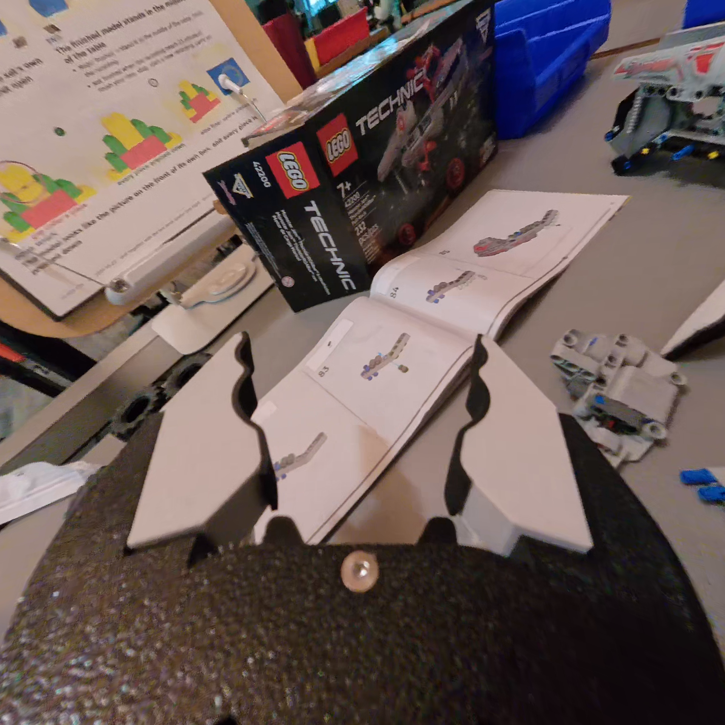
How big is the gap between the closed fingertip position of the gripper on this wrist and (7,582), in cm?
34.5

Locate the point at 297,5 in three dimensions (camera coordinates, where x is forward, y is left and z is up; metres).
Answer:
(4.760, 1.013, 5.587)

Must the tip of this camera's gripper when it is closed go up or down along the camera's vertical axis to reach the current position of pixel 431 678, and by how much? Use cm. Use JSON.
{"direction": "down", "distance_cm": 5.6}

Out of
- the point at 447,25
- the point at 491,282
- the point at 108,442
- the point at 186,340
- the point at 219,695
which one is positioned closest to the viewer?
the point at 219,695

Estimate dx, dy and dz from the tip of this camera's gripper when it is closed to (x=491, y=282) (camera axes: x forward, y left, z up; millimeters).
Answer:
(72, -95, 45)

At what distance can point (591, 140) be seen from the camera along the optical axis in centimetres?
32.1

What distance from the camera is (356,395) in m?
0.219

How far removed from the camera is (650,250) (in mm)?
210

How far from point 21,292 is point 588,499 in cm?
36.0

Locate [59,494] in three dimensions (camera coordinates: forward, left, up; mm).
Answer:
(273, 272, -118)

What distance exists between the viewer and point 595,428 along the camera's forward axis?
5.87 inches

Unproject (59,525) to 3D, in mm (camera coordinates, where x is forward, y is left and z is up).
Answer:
(257, 256, -137)

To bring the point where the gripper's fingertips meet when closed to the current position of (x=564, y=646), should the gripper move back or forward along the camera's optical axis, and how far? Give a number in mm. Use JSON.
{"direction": "back", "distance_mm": 110}

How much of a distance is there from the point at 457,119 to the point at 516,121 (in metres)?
0.123

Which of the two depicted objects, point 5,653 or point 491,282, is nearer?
point 5,653

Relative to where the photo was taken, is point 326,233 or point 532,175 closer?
point 326,233

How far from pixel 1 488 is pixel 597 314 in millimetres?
507

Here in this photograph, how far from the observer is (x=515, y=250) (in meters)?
0.258

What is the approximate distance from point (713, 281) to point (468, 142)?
10.17 inches

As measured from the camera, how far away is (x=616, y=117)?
25.5 centimetres

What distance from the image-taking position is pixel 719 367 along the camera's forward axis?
0.499ft

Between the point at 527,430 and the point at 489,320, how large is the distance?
13.6cm

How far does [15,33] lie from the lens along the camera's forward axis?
8.85 inches

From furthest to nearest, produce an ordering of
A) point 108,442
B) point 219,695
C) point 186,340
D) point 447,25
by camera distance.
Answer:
1. point 186,340
2. point 108,442
3. point 447,25
4. point 219,695

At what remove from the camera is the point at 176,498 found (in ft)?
0.213

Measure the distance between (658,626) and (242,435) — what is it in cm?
8.7

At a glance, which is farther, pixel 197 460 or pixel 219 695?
pixel 197 460
